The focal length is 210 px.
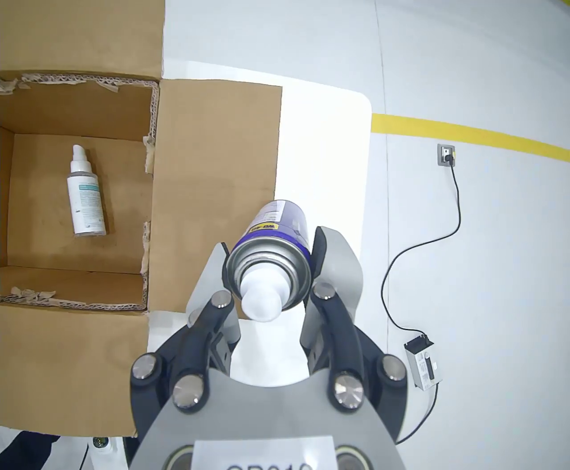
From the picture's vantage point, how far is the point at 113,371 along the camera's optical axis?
0.664ft

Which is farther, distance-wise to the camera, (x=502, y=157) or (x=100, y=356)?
(x=502, y=157)

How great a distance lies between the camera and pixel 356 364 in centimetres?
6.4

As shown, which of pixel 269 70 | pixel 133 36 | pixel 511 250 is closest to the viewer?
pixel 133 36

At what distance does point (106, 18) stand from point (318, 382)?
13.04 inches

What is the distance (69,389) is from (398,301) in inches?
47.69

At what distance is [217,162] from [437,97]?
1554 mm

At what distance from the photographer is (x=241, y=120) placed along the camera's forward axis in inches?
8.60

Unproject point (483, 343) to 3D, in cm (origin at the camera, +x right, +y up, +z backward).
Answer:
(122.1, -66.5, -118.2)

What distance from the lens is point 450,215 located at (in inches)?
45.52

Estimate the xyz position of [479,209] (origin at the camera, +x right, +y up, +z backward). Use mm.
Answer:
(1203, 132, -1210)

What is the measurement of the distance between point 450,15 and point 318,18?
3.212 ft

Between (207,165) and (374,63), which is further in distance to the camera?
(374,63)

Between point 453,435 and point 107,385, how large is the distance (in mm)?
1836

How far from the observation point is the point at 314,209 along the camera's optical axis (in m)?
0.409

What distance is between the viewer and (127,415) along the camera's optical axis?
20.5 centimetres

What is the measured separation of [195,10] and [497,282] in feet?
7.197

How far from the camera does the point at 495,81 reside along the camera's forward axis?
1.271 metres

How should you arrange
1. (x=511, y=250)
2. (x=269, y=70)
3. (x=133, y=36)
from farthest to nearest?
(x=511, y=250) → (x=269, y=70) → (x=133, y=36)

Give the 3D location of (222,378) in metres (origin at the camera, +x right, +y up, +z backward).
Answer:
(-0.016, -0.043, -0.062)

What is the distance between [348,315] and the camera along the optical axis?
0.254ft

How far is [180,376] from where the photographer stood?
0.062m
